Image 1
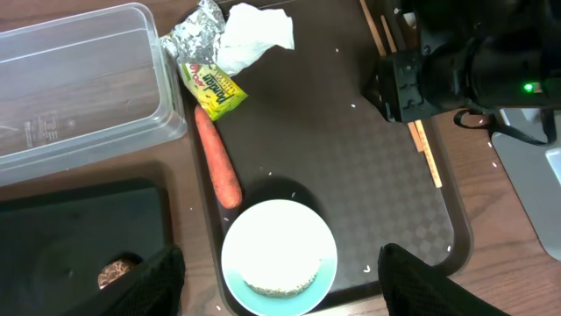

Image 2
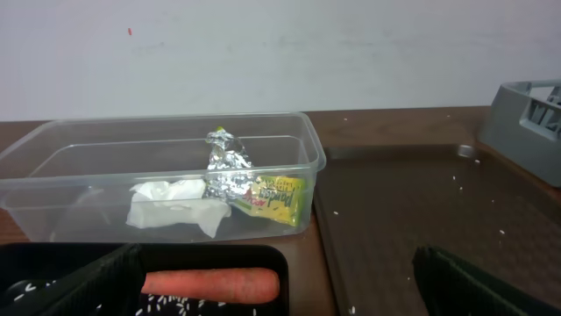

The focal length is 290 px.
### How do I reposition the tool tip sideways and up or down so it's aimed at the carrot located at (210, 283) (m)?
Correction is 0.062 m to the left and 0.133 m down.

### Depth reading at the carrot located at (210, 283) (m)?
It's about 0.245 m away.

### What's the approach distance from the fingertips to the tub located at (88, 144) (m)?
0.260 m in the pointing direction.

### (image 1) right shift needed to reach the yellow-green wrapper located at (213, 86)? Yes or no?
no

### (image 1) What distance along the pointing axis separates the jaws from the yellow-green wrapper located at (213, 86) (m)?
About 0.298 m.

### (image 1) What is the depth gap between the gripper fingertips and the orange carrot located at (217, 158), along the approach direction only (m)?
About 0.231 m, forward only.

